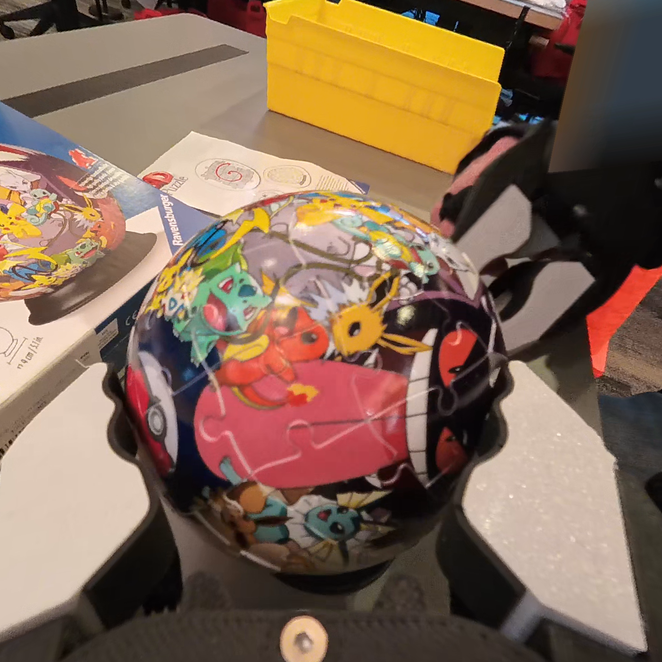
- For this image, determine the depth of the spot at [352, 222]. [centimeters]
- 10.4 centimeters
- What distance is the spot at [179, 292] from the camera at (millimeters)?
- 98 millimeters
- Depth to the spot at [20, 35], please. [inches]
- 97.0 inches
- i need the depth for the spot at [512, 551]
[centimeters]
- 6.1 centimeters
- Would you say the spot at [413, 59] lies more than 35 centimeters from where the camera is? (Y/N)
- Y
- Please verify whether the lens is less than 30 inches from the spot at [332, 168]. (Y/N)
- Y
